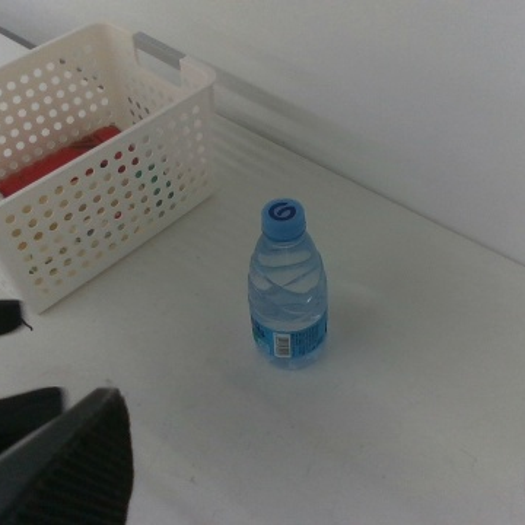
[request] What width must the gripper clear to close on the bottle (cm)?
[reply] approx. 6.0 centimeters
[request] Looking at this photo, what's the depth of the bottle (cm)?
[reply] approx. 49.2 centimeters
